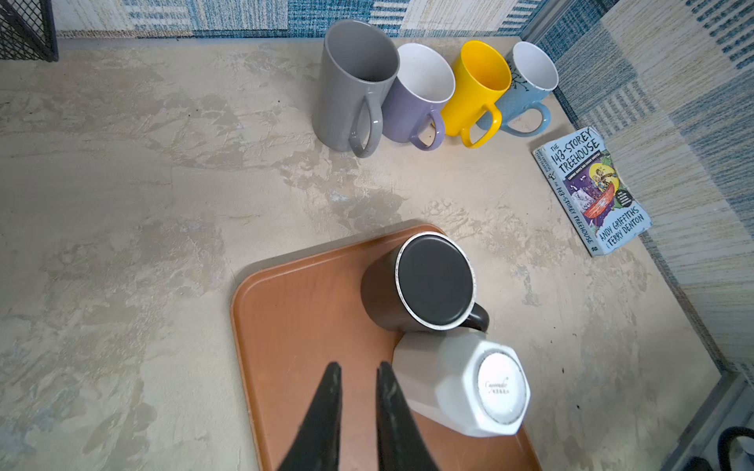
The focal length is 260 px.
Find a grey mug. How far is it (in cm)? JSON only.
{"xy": [359, 66], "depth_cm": 31.3}
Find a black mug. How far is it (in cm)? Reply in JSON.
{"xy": [420, 282], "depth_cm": 22.5}
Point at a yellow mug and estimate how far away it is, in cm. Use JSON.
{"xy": [480, 66], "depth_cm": 37.9}
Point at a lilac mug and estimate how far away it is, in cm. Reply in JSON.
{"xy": [417, 79], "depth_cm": 36.9}
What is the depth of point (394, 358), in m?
0.292
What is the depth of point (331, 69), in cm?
26.0
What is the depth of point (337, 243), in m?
0.319
